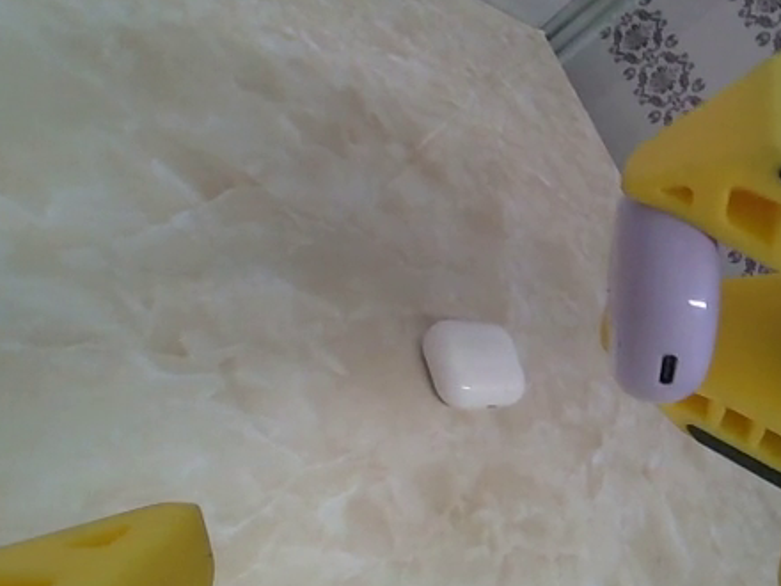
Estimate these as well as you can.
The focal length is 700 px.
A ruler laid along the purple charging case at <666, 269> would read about 4 cm.
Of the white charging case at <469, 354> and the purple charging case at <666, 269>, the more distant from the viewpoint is the white charging case.
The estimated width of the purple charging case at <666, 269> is 2 cm.
